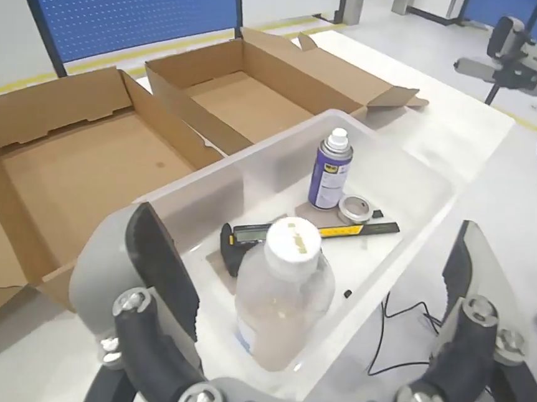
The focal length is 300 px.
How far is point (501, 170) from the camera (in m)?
1.851
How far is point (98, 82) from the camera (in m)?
0.446
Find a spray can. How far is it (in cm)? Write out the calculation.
Position in the image: (329, 171)
Edge pixels: (314, 164), (347, 173)
Size in the image = √((347 − 314)² + (173 − 164)²) = 34 px
Physical size ≈ 4.2 cm
Distance from the camera = focal length × physical size ÷ size in the image = 300 × 4.2 ÷ 34 = 37.1 cm
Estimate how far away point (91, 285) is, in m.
0.088
